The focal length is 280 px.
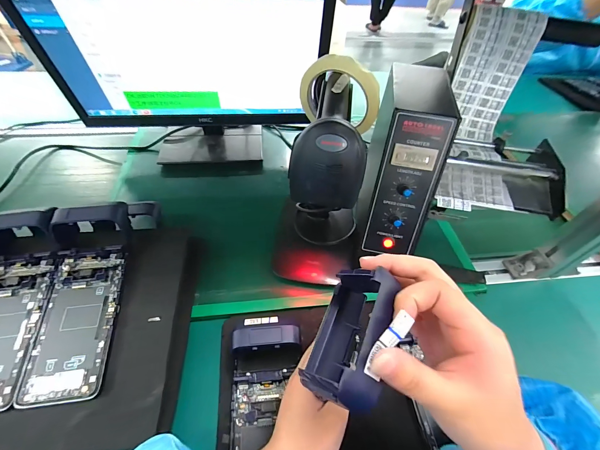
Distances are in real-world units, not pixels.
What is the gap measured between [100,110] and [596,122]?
133.1 centimetres

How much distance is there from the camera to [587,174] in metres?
0.951

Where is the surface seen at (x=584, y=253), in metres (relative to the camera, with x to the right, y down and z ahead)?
(0.401, 0.041, 0.394)

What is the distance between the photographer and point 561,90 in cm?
96.5

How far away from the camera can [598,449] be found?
17.5 cm

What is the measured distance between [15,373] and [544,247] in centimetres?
70.8

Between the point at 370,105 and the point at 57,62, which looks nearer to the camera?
the point at 370,105

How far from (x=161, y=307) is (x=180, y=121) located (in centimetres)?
38.2

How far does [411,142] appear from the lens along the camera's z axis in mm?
315

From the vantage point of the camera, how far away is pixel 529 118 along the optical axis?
1109 millimetres

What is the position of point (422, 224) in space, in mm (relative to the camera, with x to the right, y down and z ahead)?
(154, -1, 352)

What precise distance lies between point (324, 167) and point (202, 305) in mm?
262

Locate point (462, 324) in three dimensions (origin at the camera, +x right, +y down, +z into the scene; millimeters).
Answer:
(86, 52, 147)

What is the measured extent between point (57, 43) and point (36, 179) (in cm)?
30.4

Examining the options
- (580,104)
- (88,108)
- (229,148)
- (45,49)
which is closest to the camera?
(45,49)

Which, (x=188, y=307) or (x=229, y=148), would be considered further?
(x=229, y=148)

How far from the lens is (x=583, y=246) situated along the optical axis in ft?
1.282

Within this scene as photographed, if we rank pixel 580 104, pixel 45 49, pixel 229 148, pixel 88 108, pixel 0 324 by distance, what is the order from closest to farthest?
pixel 0 324 < pixel 45 49 < pixel 88 108 < pixel 229 148 < pixel 580 104

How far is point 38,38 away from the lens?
0.396m

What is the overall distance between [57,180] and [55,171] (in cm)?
1.8

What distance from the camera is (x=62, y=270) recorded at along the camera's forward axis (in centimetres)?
34.4

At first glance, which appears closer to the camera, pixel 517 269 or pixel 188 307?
pixel 188 307

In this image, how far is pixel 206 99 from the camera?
50.6 cm
